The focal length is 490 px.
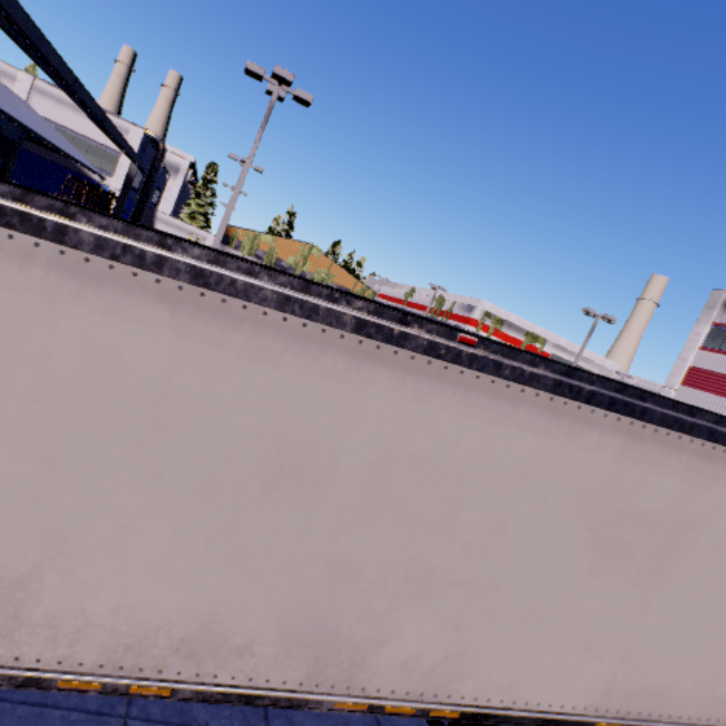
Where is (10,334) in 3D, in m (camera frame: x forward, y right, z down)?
(2.42, -1.83, -0.15)

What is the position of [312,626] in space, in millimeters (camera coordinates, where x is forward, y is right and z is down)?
(3351, -353, 1788)

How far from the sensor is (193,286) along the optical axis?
2.64 metres

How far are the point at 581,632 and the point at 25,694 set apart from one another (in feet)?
14.5

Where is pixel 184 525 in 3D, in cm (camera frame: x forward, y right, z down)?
(293, -109, 99)

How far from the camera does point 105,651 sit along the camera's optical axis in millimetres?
2953

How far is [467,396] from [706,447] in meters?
2.12

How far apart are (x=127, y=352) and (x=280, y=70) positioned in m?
15.9

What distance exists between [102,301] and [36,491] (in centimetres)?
114

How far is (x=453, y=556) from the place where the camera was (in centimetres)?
356

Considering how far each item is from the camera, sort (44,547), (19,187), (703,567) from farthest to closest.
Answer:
(703,567)
(44,547)
(19,187)

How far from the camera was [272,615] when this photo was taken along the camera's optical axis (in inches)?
128

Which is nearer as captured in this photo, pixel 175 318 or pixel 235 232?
pixel 175 318

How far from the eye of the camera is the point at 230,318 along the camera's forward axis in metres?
2.74

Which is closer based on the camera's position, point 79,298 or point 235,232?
point 79,298

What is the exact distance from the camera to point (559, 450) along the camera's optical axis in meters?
3.62

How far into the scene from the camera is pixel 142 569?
2908 millimetres

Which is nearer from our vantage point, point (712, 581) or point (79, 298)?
point (79, 298)

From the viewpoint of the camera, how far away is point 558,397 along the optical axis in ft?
11.5

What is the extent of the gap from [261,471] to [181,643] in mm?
1254

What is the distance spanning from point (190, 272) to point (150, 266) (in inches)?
8.2

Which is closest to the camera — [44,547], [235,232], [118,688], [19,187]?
[19,187]

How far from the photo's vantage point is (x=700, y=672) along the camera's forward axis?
15.2 ft
